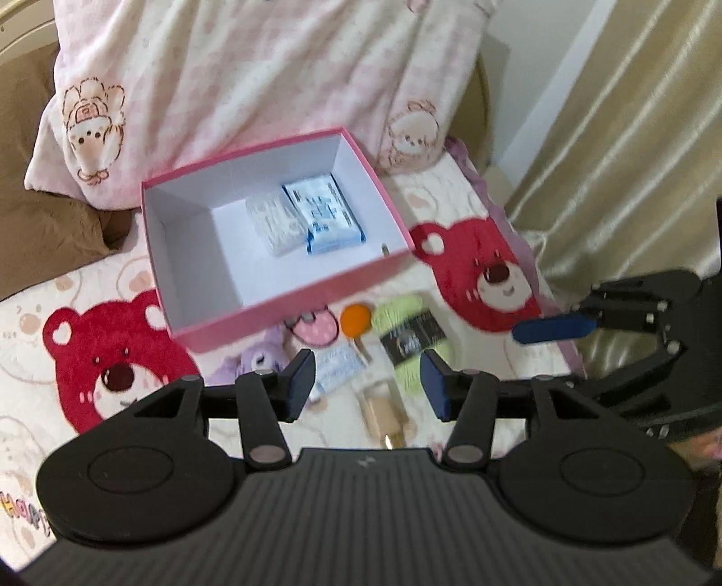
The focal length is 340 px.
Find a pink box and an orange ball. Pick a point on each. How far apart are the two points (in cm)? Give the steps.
Pink box: at (221, 286), depth ~ 42.1 cm
Orange ball: at (354, 320), depth ~ 41.4 cm
Offset in the image plane ~ 18.3 cm
Depth offset = 42.1 - 41.4 = 0.7 cm
Straight-line distance = sqrt(offset in the image plane**2 + depth offset**2) = sqrt(18.3**2 + 0.7**2) = 18.3 cm
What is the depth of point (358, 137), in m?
0.474
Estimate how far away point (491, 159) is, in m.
1.007
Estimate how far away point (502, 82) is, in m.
0.726
